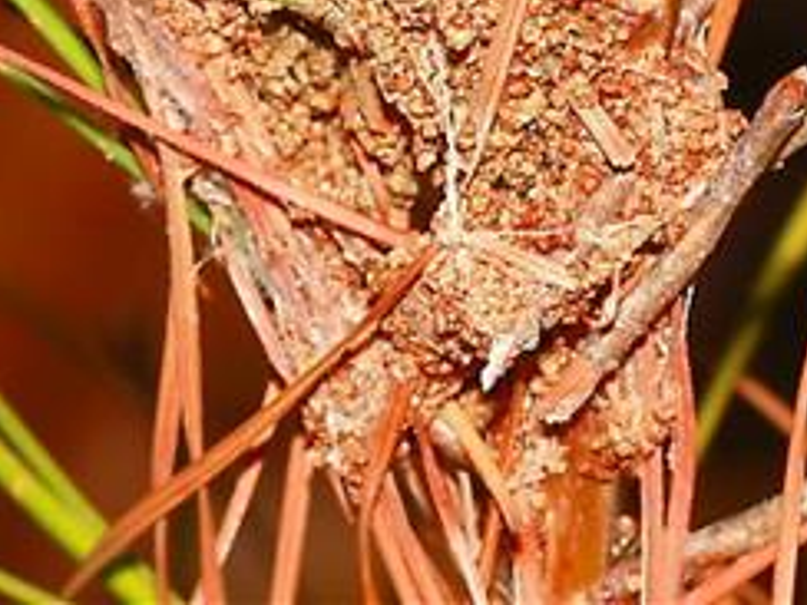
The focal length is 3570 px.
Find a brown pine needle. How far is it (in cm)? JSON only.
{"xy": [243, 434], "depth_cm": 24.7}
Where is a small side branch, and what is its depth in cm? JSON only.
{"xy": [739, 180], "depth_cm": 24.0}
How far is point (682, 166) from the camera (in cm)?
24.2
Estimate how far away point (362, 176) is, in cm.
25.3
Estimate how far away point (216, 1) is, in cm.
24.6
